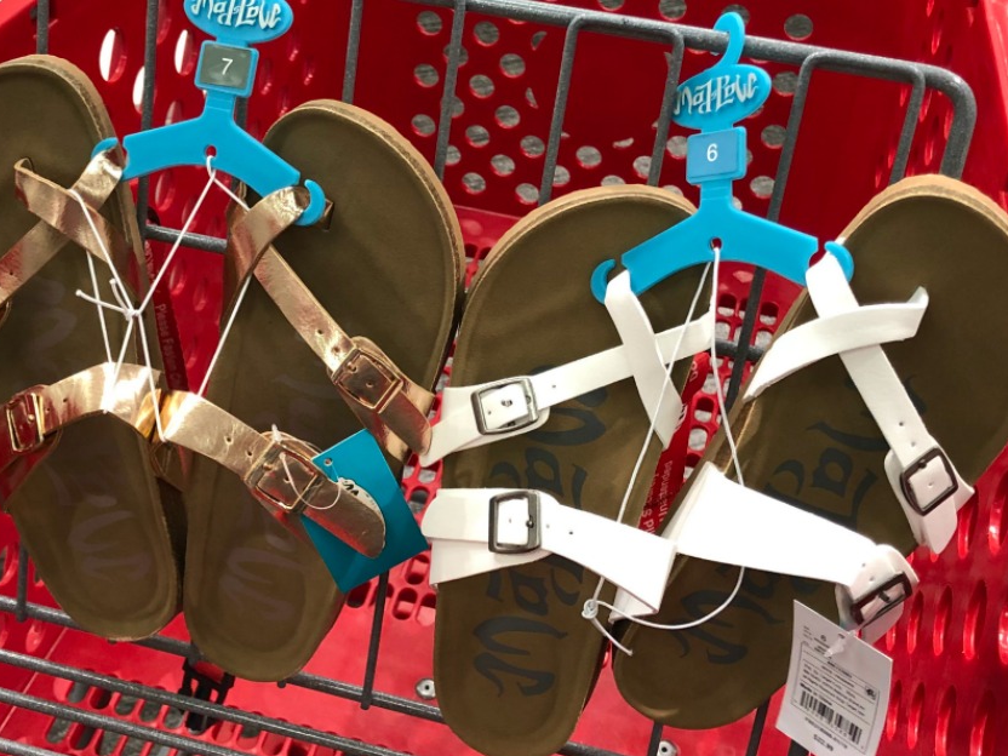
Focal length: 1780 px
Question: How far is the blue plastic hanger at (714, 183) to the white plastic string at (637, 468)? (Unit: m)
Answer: 0.118 m

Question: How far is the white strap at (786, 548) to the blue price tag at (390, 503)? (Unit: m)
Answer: 0.159 m

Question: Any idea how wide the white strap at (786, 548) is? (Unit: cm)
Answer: 2.5 cm

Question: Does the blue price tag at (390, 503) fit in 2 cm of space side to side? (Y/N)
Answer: N

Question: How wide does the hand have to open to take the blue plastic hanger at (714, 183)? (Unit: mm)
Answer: 92 mm

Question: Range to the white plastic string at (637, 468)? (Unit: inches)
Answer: 27.8 in

